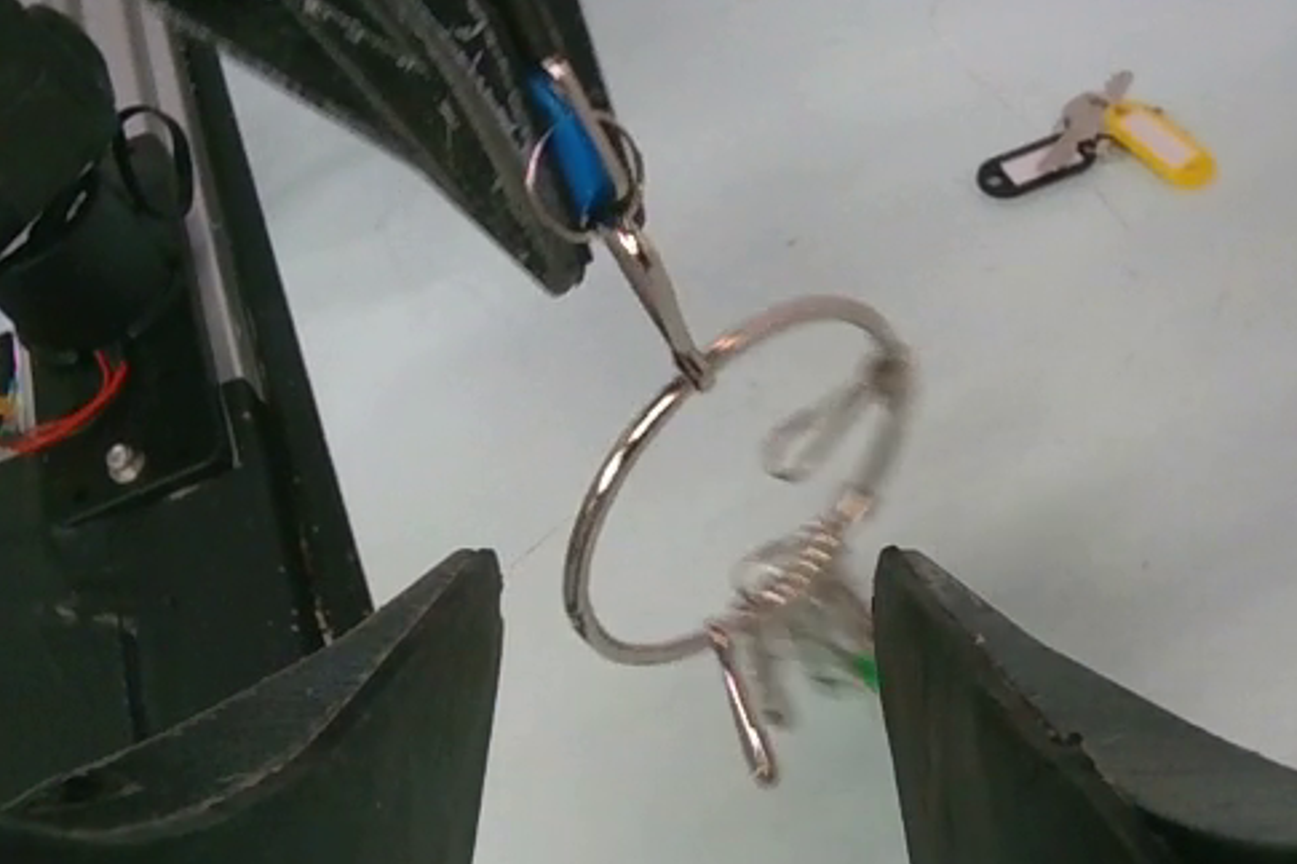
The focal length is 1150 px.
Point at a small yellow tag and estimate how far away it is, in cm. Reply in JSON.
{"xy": [1143, 129], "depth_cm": 45.1}
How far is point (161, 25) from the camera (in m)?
0.581
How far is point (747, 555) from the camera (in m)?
0.386
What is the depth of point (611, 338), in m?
0.441
